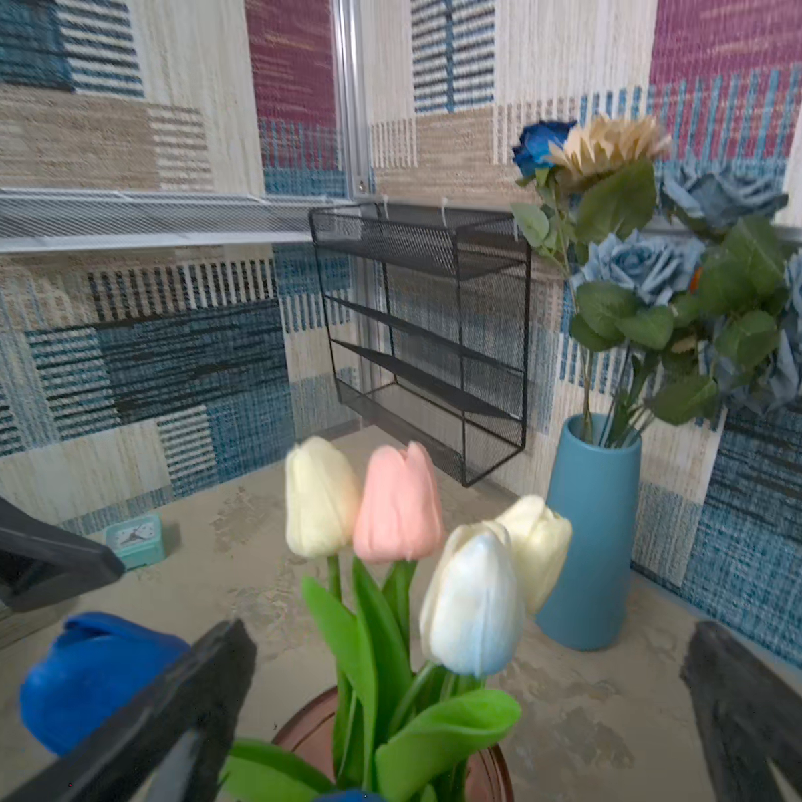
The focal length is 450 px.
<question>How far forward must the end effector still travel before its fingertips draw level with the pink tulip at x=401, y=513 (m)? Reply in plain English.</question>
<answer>In the gripper's forward direction, the gap from the tips to the pink tulip at x=401, y=513 measures 0.069 m.</answer>
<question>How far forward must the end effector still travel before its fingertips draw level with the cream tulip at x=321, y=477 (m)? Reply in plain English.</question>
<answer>In the gripper's forward direction, the gap from the tips to the cream tulip at x=321, y=477 measures 0.083 m.</answer>
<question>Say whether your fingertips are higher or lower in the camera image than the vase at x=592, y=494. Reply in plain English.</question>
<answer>The fingertips are lower in the camera image.</answer>
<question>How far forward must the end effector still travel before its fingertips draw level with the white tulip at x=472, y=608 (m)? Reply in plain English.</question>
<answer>In the gripper's forward direction, the gap from the tips to the white tulip at x=472, y=608 measures 0.032 m.</answer>
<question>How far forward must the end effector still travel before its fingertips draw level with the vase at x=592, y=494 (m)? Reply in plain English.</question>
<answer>In the gripper's forward direction, the gap from the tips to the vase at x=592, y=494 measures 0.258 m.</answer>
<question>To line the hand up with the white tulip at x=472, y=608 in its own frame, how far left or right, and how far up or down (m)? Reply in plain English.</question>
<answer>Aligning the claw with the white tulip at x=472, y=608 in the gripper's own frame takes 0.003 m to the right and 0.026 m down.</answer>
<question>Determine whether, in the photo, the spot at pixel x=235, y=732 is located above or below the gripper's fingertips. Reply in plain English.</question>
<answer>In the photo, the spot at pixel x=235, y=732 is below the gripper's fingertips.</answer>
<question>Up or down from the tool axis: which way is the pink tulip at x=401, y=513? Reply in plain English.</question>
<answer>In the gripper's frame, pointing straight at the pink tulip at x=401, y=513 requires the gripper to move down.</answer>
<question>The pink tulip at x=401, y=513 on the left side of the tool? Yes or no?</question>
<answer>Yes.</answer>
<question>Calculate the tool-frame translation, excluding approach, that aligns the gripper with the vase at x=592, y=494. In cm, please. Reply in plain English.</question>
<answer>Aligning the claw with the vase at x=592, y=494 in the tool frame takes 11.4 cm to the right and 16.6 cm down.</answer>
